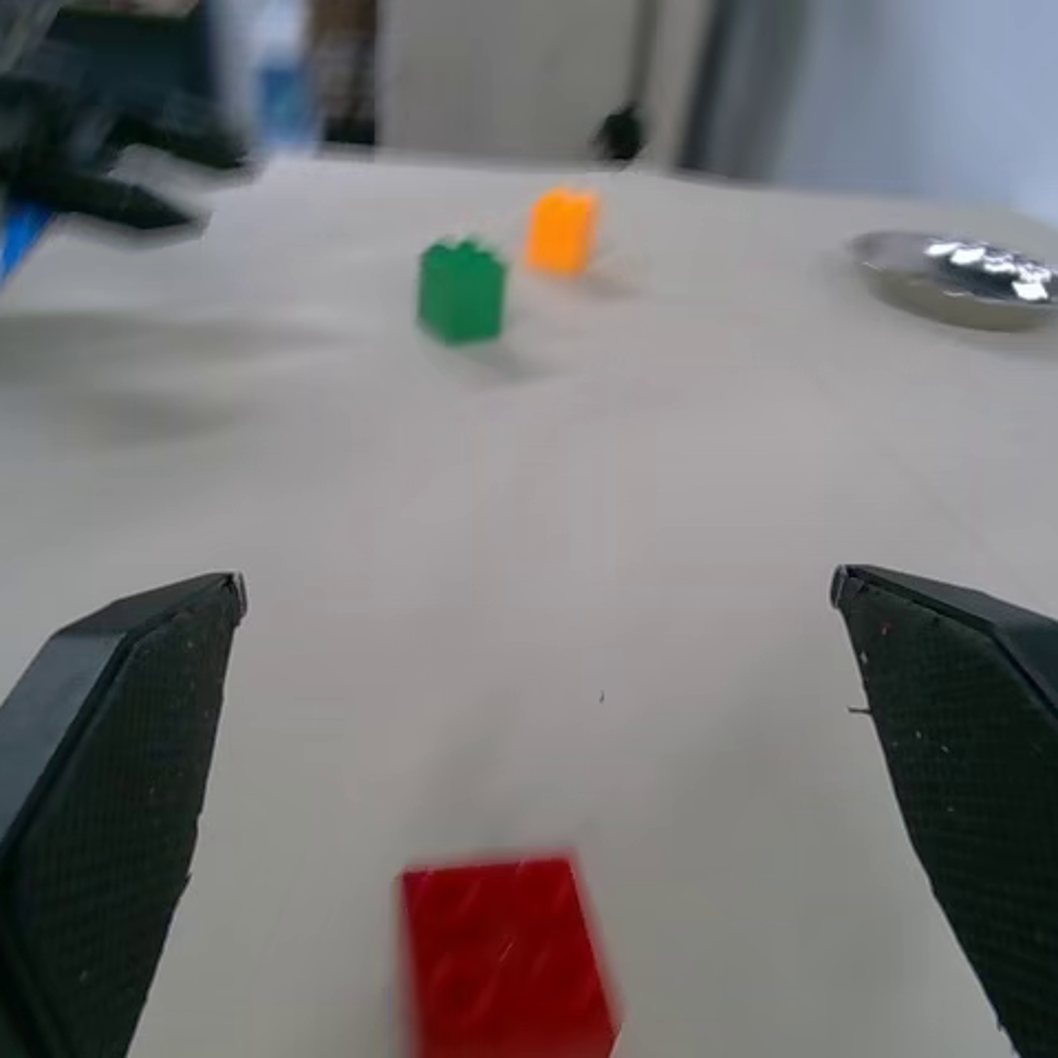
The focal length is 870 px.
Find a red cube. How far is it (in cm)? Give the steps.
Position in the image: (501, 957)
Edge pixels: (405, 970), (598, 953)
Apparent size = √((598 − 405)² + (970 − 953)²) = 194 px
Actual size ≈ 3.1 cm
Distance = focal length × actual size ÷ apparent size = 870 × 3.1 ÷ 194 = 13.9 cm
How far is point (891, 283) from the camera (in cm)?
53.8
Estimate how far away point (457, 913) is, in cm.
14.5
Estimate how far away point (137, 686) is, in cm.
7.3
